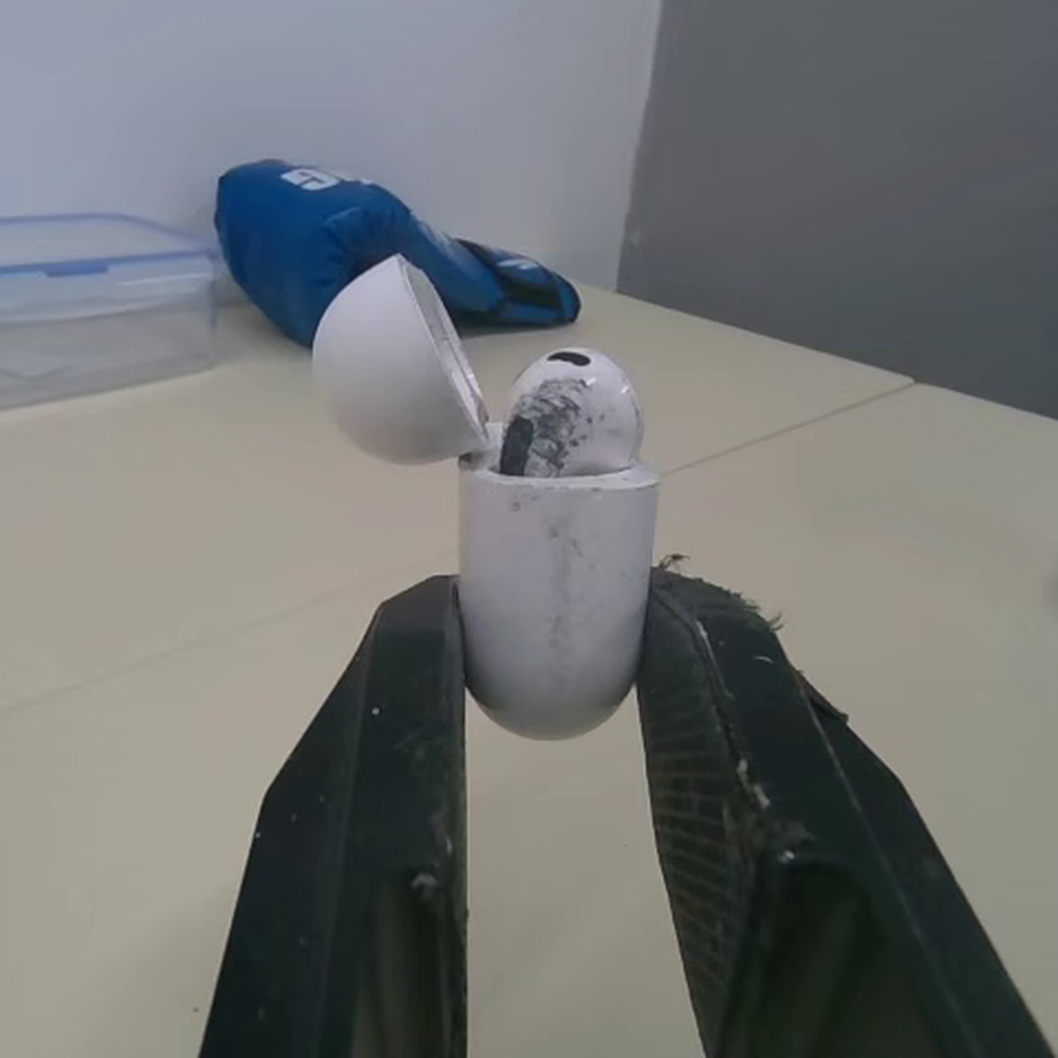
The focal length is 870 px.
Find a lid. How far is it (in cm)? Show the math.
Location: (393, 373)
Opposite edges: (349, 286), (436, 459)
Size in pixels = √((436 − 349)² + (459 − 286)²) = 194 px
Actual size ≈ 1.9 cm
Distance from the camera = focal length × actual size ÷ size in pixels = 870 × 1.9 ÷ 194 = 8.5 cm
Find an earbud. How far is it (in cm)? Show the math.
Location: (574, 408)
Opposite edges: (510, 413), (640, 413)
Size in pixels = 640 − 510 = 130 px
Actual size ≈ 1.2 cm
Distance from the camera = focal length × actual size ÷ size in pixels = 870 × 1.2 ÷ 130 = 8.0 cm
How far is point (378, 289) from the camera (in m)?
0.084
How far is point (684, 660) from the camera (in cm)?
7.5
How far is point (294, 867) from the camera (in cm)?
6.0
